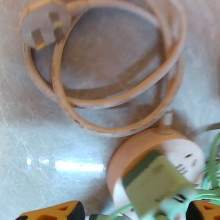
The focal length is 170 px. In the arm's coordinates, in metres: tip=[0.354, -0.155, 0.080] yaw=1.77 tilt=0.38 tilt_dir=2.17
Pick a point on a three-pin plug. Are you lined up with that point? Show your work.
Three-pin plug: at (44, 25)
Going straight down, the gripper lands at: (108, 153)
Offset right in the image: about -0.045 m
Offset up in the image: about 0.108 m
Image right, in the arm's axes = (cos(yaw), sin(yaw)) = (cos(1.77), sin(1.77)) = (-0.198, 0.980)
Image up, in the arm's axes = (-sin(yaw), cos(yaw)) = (-0.980, -0.198)
Move = offset right * image right + offset up * image up = -0.045 * (-0.198, 0.980) + 0.108 * (-0.980, -0.198) = (-0.097, -0.065) m
New position = tip + move = (0.354, -0.155) + (-0.097, -0.065) = (0.257, -0.220) m
Distance to move = sqrt((-0.097)^2 + (-0.065)^2) = 0.117 m
Lined up (within 0.02 m)? 0.117 >= 0.02, so no
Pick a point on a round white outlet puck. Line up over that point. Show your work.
Round white outlet puck: at (183, 156)
Going straight down, the gripper lands at: (108, 153)
Offset right in the image: about 0.062 m
Offset up in the image: about 0.001 m
Image right, in the arm's axes = (cos(yaw), sin(yaw)) = (cos(1.77), sin(1.77)) = (-0.198, 0.980)
Image up, in the arm's axes = (-sin(yaw), cos(yaw)) = (-0.980, -0.198)
Move = offset right * image right + offset up * image up = 0.062 * (-0.198, 0.980) + 0.001 * (-0.980, -0.198) = (-0.013, 0.061) m
New position = tip + move = (0.354, -0.155) + (-0.013, 0.061) = (0.341, -0.094) m
Distance to move = sqrt((-0.013)^2 + 0.061^2) = 0.062 m
Lined up before the move (within 0.02 m)? 0.062 >= 0.02, so no
